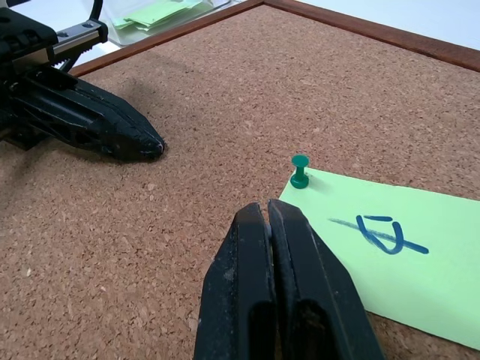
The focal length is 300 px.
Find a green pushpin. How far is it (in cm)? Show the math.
Location: (300, 171)
Opposite edges: (299, 188), (300, 154)
Apparent size = sqrt((300 - 299)^2 + (188 - 154)^2) = 34 px
Actual size: about 1.4 cm
Distance from the camera = focal length * actual size / apparent size = 300 * 1.4 / 34 = 12.4 cm
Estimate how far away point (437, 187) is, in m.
0.113
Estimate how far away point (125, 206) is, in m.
0.131
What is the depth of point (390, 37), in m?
0.197
